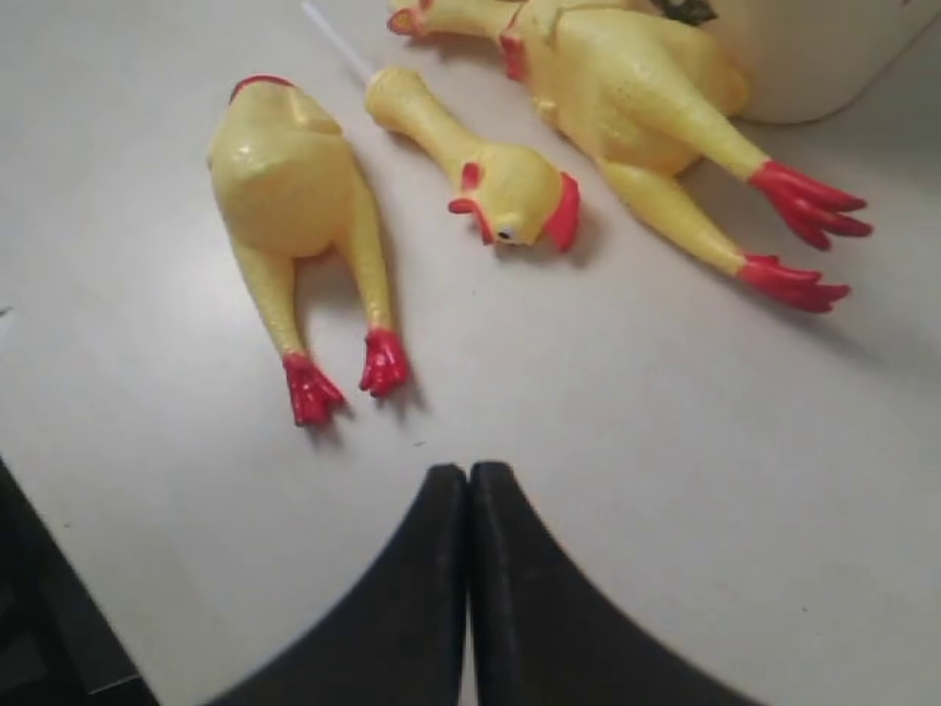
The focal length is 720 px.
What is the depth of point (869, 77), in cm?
39.0
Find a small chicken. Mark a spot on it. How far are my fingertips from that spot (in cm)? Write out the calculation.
Where the fingertips would meet: pixel (477, 525), depth ≈ 12.0 cm
Small chicken: pixel (288, 184), depth ≈ 37.5 cm
Ahead = object depth - fingertip depth = 37.5 - 12.0 = 25.5 cm
Right of the fingertips ≈ -9.4 cm
Down from the fingertips ≈ -10.5 cm
Distance = √(ahead² + right² + down²) = √(25.5² + (-9.4)² + (-10.5)²) = 29.1 cm
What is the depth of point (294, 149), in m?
0.384
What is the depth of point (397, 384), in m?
0.370
